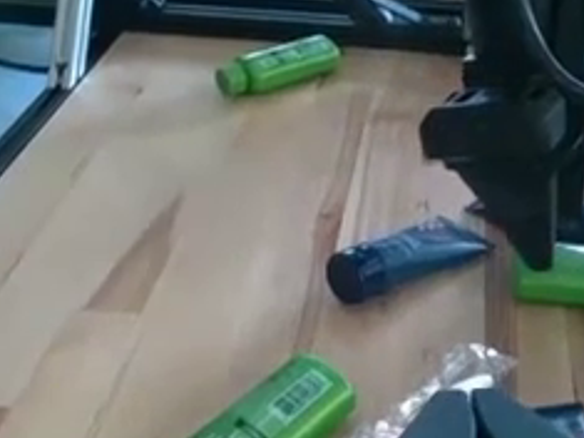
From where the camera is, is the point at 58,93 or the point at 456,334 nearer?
the point at 456,334

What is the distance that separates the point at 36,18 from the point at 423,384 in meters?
0.521

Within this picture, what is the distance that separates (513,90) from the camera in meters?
0.328

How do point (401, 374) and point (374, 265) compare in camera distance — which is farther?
point (374, 265)

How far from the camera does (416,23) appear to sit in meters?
0.687

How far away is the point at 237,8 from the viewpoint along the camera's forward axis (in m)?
0.730

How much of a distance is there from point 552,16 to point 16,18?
21.29 inches

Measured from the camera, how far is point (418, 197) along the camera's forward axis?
51.6 cm

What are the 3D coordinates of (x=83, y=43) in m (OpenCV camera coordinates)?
(-0.158, -0.135, 0.664)

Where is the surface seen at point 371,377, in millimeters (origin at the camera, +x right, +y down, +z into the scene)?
(40, 78, 391)

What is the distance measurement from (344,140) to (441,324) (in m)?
0.197

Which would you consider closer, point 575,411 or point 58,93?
point 575,411

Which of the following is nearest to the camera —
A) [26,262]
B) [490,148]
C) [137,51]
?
[490,148]

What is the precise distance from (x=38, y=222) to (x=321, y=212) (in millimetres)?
170

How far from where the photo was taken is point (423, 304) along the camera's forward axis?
0.432 meters

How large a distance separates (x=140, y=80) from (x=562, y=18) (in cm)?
39.0

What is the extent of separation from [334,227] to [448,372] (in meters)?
0.137

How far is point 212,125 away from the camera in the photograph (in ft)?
1.960

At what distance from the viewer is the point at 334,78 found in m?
0.658

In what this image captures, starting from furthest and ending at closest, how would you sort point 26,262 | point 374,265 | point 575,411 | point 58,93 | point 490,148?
point 58,93
point 26,262
point 374,265
point 575,411
point 490,148

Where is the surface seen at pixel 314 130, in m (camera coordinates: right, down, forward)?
(0.019, -0.063, 0.587)

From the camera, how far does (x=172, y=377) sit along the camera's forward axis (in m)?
0.399

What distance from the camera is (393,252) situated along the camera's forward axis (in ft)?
1.428
